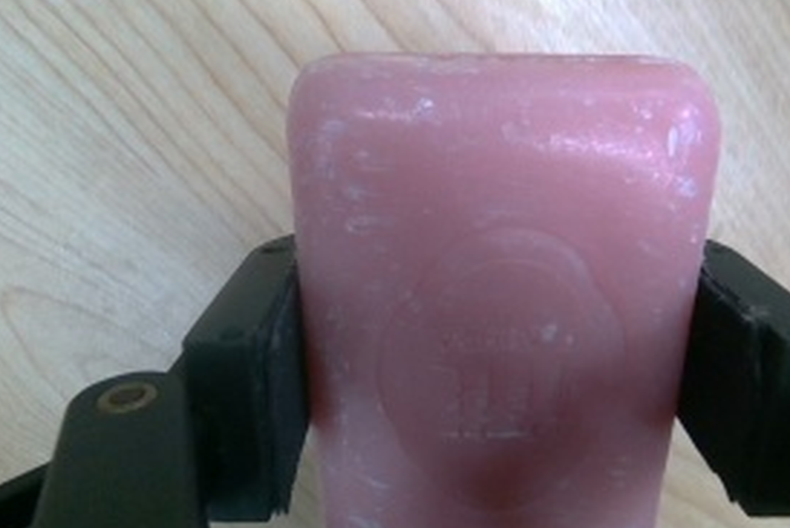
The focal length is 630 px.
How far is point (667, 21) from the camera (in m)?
0.13
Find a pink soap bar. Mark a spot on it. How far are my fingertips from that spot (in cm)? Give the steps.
Where the fingertips would meet: pixel (501, 295), depth ≈ 11.2 cm
Pink soap bar: pixel (500, 174), depth ≈ 6.6 cm
Ahead = object depth - fingertip depth = 6.6 - 11.2 = -4.6 cm
Right of the fingertips ≈ -0.4 cm
Down from the fingertips ≈ -1.5 cm
Distance = sqrt(ahead^2 + right^2 + down^2) = sqrt((-4.6)^2 + (-0.4)^2 + (-1.5)^2) = 4.9 cm
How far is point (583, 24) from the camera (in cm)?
12.7
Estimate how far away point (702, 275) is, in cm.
8.3
